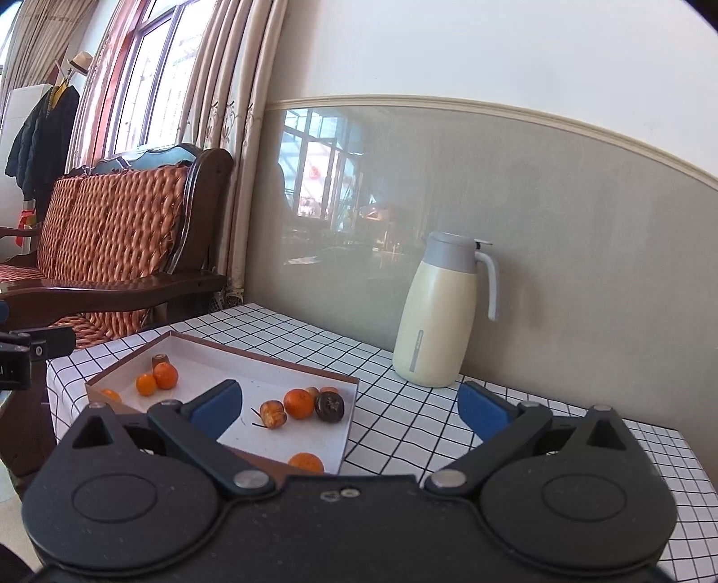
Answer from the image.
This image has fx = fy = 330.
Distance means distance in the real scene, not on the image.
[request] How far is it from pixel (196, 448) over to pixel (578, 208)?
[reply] 699 millimeters.
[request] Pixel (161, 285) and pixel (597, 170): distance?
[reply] 950 millimeters.
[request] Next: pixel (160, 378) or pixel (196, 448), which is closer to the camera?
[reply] Pixel (196, 448).
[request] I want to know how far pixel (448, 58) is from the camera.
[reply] 587 millimeters.
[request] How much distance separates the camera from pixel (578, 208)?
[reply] 525 millimeters.
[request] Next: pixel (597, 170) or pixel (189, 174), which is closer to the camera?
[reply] Pixel (597, 170).
